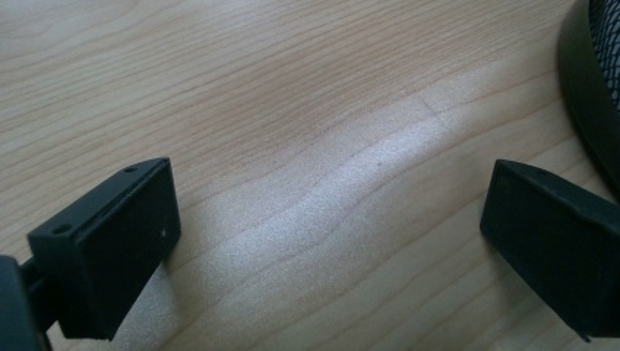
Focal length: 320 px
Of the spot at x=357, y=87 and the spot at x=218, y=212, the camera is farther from the spot at x=357, y=87.
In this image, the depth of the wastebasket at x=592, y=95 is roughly 11.8 cm.
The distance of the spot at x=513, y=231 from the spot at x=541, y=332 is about 4.5 cm.
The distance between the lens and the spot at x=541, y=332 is 10.2 cm.
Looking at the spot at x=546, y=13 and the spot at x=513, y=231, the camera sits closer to the spot at x=513, y=231.
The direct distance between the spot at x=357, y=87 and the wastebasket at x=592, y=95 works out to 8.8 cm.
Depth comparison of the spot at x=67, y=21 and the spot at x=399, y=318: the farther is the spot at x=67, y=21.
